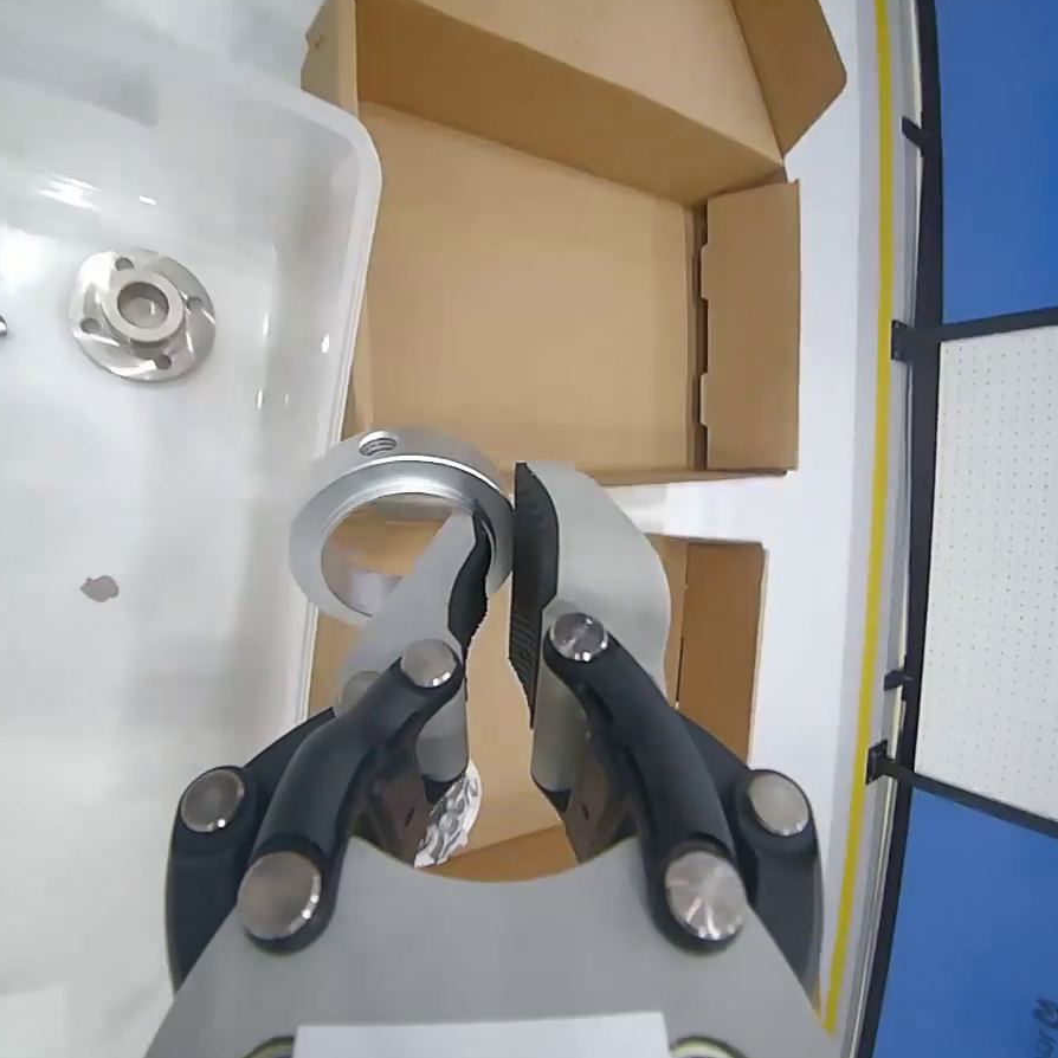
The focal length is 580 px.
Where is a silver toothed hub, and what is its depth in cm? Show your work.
Position in the image: (140, 316)
Edge pixels: (142, 249), (142, 380)
Apparent size = 380 − 249 = 131 px
Real size ≈ 5.7 cm
Distance = focal length × real size / apparent size = 580 × 5.7 / 131 = 25.2 cm
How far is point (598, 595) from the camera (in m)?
0.094
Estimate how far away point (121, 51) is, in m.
0.169
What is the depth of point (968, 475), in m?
1.713
